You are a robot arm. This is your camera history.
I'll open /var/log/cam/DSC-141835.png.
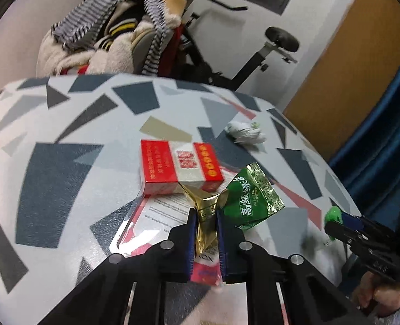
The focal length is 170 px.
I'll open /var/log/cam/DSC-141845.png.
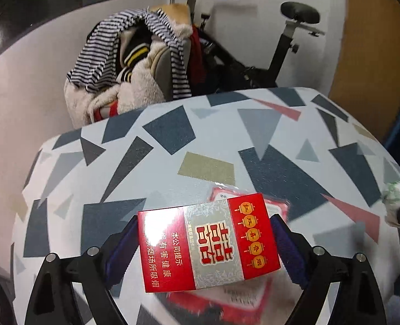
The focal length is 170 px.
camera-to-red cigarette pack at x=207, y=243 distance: 3.7 inches
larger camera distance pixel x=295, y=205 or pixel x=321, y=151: pixel x=321, y=151
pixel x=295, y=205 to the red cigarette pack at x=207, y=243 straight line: 6.5 inches
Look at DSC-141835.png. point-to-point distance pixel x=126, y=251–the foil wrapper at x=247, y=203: 4.4 inches
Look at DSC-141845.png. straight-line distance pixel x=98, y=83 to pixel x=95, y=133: 15.2 inches
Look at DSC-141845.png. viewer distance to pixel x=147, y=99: 19.5 inches
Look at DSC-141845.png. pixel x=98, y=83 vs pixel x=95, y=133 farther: pixel x=98, y=83
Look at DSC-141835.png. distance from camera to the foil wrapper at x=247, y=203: 5.0 inches
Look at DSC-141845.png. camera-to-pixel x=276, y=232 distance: 3.7 inches
